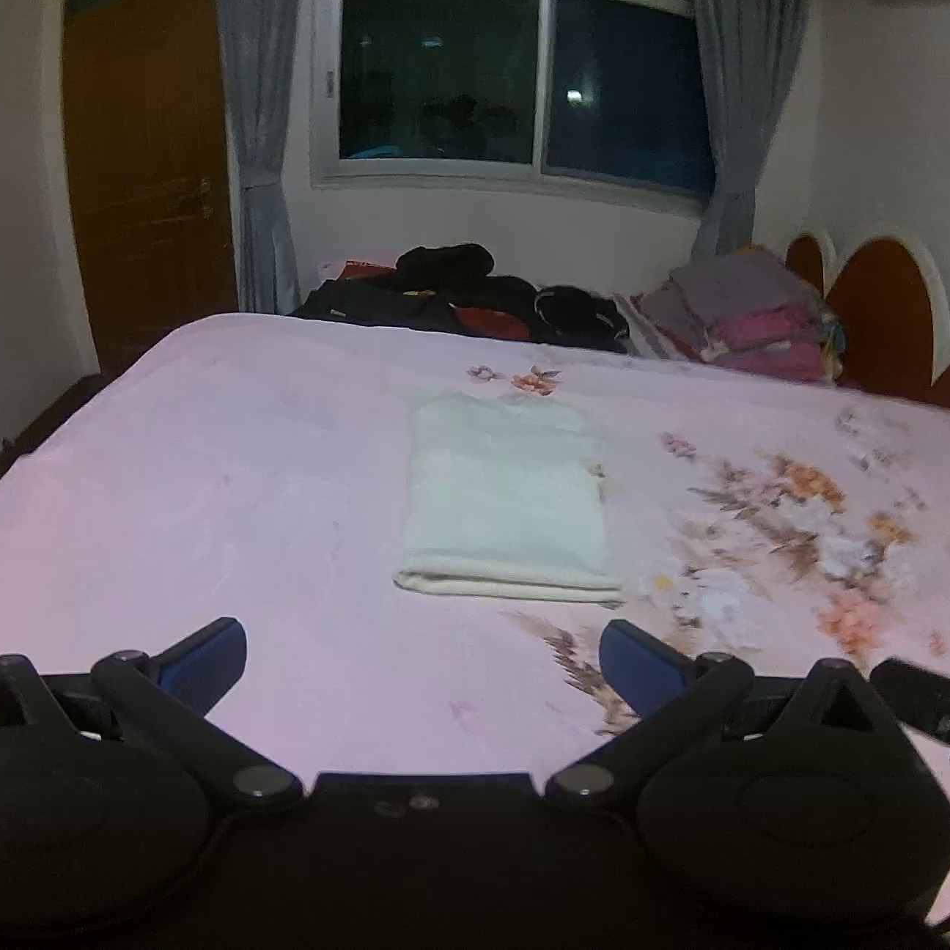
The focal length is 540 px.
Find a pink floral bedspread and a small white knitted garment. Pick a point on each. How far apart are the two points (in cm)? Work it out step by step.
Pink floral bedspread: at (219, 495), depth: about 48.9 cm
Small white knitted garment: at (504, 502), depth: about 49.6 cm
Offset in the image plane: about 26.8 cm
Depth offset = 49.6 - 48.9 = 0.7 cm
Total distance = sqrt(offset in the image plane^2 + depth offset^2) = sqrt(26.8^2 + 0.7^2) = 26.8 cm
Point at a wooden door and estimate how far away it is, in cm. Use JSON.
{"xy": [144, 187], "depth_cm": 186.2}
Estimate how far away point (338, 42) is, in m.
1.577
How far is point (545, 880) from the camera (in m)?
0.043
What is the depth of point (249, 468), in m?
0.531
